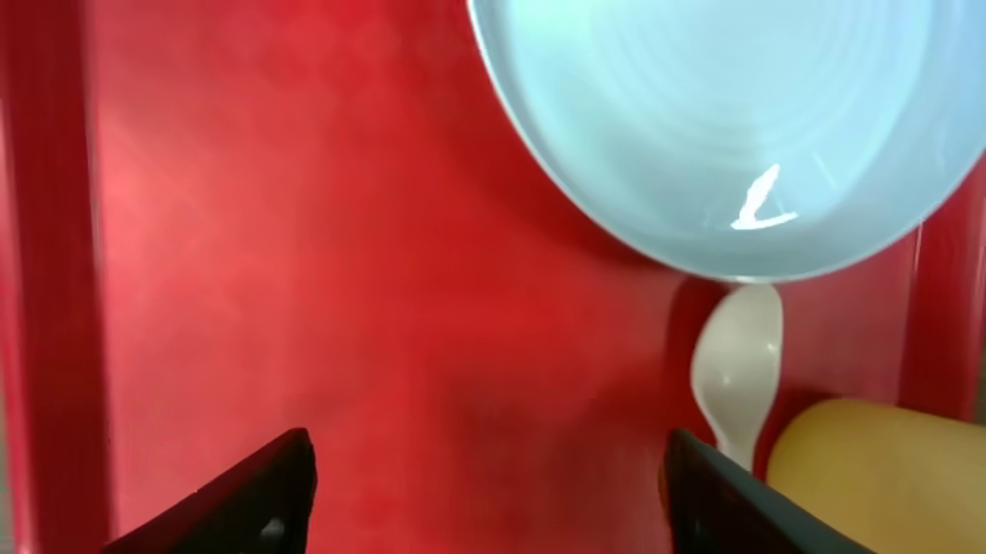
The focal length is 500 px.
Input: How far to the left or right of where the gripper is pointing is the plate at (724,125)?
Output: Best guess: 7.6 cm right.
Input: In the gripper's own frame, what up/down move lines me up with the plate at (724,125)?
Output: It's 4.6 cm up.
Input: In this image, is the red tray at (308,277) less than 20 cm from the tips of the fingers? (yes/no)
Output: yes
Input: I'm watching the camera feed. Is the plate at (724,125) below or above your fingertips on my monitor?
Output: The plate at (724,125) appears above the fingertips in the shot.
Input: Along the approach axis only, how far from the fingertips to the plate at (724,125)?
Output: About 9.8 cm along the axis.
